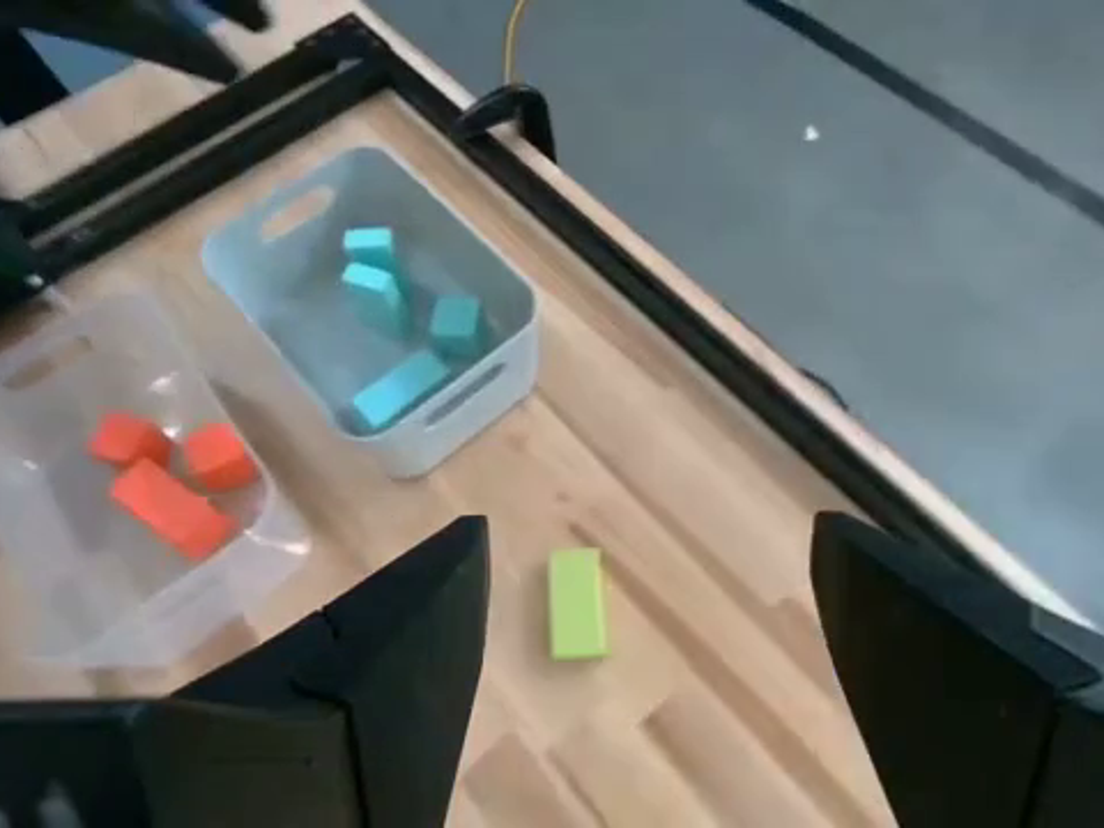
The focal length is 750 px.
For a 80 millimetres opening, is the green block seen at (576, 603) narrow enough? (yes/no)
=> yes
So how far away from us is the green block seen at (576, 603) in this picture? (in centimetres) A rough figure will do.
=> 42 centimetres
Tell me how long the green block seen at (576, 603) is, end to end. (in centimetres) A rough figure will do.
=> 6 centimetres
